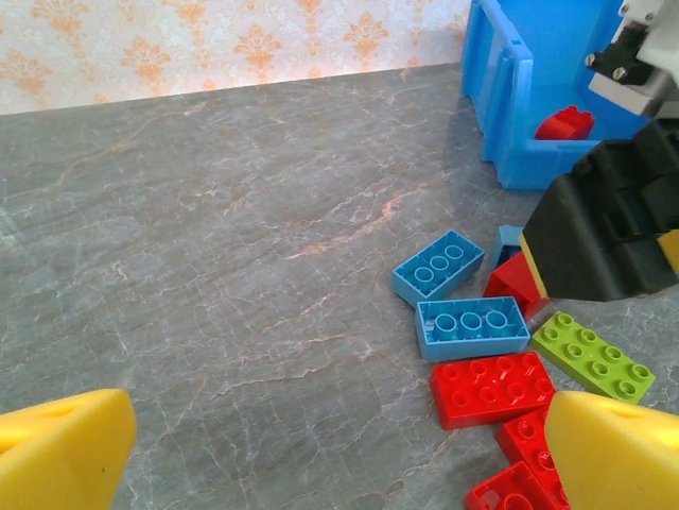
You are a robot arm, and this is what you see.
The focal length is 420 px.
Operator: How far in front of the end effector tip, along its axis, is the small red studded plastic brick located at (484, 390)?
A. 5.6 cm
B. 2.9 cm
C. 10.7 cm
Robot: C.
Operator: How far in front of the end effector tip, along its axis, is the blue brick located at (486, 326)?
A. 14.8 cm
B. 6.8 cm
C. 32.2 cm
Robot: A.
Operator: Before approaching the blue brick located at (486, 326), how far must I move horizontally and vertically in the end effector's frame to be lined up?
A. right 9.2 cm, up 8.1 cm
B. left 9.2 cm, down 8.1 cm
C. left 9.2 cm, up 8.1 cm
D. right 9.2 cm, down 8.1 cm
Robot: D.
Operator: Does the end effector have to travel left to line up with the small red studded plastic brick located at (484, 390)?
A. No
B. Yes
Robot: A.
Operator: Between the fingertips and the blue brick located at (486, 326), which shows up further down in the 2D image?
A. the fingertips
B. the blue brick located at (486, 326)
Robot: A.
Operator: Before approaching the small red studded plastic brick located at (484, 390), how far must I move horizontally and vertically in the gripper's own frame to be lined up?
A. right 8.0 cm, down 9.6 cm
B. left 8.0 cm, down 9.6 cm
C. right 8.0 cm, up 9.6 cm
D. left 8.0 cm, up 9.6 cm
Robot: A.
